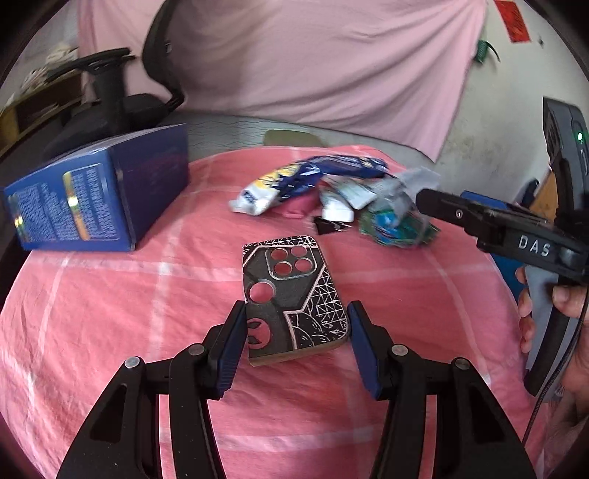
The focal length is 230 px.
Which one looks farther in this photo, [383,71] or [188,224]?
[383,71]

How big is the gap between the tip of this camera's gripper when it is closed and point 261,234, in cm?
6.0

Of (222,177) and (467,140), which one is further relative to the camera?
(467,140)

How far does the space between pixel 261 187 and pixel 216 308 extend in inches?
3.83

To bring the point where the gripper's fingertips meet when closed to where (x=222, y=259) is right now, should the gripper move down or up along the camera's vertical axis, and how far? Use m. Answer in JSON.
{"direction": "up", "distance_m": 0.028}

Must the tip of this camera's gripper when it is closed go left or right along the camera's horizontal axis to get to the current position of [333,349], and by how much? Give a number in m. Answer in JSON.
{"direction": "right", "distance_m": 0.019}

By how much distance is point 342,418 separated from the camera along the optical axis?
0.08 m

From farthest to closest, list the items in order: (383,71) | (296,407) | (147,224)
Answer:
(383,71) → (147,224) → (296,407)

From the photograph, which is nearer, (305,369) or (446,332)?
(305,369)

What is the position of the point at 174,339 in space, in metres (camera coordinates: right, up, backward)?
(-0.064, -0.048, -0.100)

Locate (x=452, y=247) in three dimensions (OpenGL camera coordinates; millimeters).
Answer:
(158, 1, -188)

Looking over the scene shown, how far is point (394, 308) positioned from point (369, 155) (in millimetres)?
237

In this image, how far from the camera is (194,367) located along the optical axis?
0.07 meters

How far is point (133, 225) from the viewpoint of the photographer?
0.12 m

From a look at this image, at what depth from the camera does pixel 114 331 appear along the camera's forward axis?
9.3 centimetres

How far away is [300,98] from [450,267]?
0.90 metres

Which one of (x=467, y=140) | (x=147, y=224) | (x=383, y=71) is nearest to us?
(x=147, y=224)

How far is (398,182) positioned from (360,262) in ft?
0.22

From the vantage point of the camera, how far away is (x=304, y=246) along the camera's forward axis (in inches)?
5.46

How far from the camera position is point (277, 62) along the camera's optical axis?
2.171 feet

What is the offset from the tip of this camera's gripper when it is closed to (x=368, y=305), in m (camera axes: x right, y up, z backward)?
(0.046, 0.000, -0.001)

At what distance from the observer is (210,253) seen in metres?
0.14

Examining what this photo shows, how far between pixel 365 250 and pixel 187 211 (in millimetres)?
144

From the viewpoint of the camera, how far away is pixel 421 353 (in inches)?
4.32

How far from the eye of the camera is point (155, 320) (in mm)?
104

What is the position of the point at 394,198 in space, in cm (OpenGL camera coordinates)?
(7.9, 3.9, -16.4)

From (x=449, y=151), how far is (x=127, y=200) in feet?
4.75
